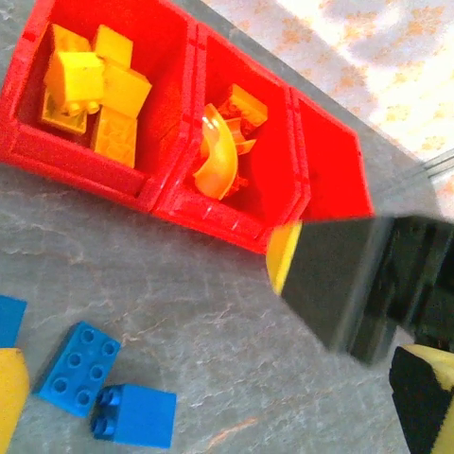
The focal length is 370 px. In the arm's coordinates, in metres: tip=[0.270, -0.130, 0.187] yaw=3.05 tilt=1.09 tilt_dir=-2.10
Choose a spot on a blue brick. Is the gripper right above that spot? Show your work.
Blue brick: pixel (77, 373)
Where the gripper would land: (23, 397)
Offset right in the image ≈ 0.023 m
Offset up in the image ≈ 0.013 m
Image right, in the arm's axes = (cos(yaw), sin(yaw)) = (cos(3.05), sin(3.05)) = (-0.996, 0.091)
Image up, in the arm's axes = (-sin(yaw), cos(yaw)) = (-0.091, -0.996)
Move = offset right × image right + offset up × image up = 0.023 × (-0.996, 0.091) + 0.013 × (-0.091, -0.996) = (-0.024, -0.011) m
Goal = tip + move = (0.270, -0.130) + (-0.024, -0.011) = (0.246, -0.141) m
Length of the move = √((-0.024)² + (-0.011)²) = 0.026 m
Lined up (within 0.02 m)? 0.026 ≥ 0.02, so no
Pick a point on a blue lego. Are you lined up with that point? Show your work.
Blue lego: pixel (135, 415)
Where the gripper would land: (23, 397)
Offset right in the image ≈ 0.058 m
Offset up in the image ≈ -0.010 m
Image right, in the arm's axes = (cos(yaw), sin(yaw)) = (cos(3.05), sin(3.05)) = (-0.996, 0.091)
Image up, in the arm's axes = (-sin(yaw), cos(yaw)) = (-0.091, -0.996)
Move = offset right × image right + offset up × image up = 0.058 × (-0.996, 0.091) + (-0.010) × (-0.091, -0.996) = (-0.057, 0.015) m
Goal = tip + move = (0.270, -0.130) + (-0.057, 0.015) = (0.213, -0.115) m
Length of the move = √((-0.057)² + 0.015²) = 0.059 m
Lined up (within 0.02 m)? 0.059 ≥ 0.02, so no
